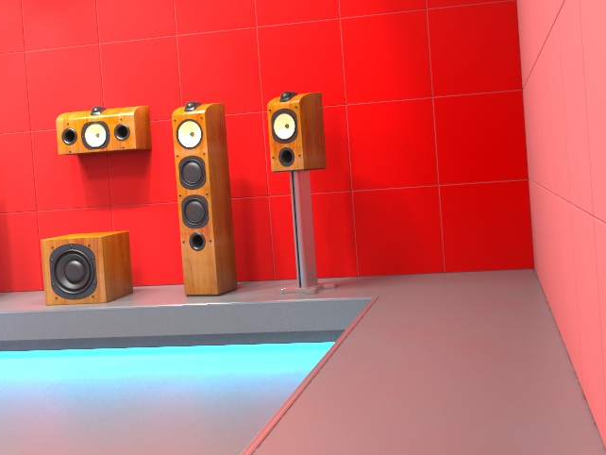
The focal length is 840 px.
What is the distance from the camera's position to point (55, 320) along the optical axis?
4.44m

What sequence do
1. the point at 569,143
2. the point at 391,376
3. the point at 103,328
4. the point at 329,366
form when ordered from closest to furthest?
the point at 569,143 → the point at 391,376 → the point at 329,366 → the point at 103,328

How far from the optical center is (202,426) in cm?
305

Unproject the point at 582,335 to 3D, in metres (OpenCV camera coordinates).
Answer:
(0.71, 0.27, 2.11)

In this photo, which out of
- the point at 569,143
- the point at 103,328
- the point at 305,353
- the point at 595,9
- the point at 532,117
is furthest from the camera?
the point at 103,328

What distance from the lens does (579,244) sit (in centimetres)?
204

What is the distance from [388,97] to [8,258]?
260 centimetres

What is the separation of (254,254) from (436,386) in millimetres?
2707

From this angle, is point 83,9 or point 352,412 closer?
point 352,412

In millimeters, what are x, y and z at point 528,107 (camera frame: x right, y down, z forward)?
(1120, -598, 4109)

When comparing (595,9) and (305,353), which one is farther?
(305,353)

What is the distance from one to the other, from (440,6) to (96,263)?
2.37 meters

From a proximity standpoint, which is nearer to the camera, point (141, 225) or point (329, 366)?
point (329, 366)

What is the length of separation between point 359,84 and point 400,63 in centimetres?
27

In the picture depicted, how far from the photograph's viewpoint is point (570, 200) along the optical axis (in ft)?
7.18

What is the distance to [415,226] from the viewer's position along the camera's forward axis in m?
4.77

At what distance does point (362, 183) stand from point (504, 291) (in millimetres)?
1190

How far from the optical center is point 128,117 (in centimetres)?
486

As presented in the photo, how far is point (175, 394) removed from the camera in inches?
139

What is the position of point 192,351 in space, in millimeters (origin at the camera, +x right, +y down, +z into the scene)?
(-568, 635, 4356)

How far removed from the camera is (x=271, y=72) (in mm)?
4885

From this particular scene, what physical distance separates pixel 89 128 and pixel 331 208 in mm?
1497

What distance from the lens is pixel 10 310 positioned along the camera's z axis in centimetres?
457
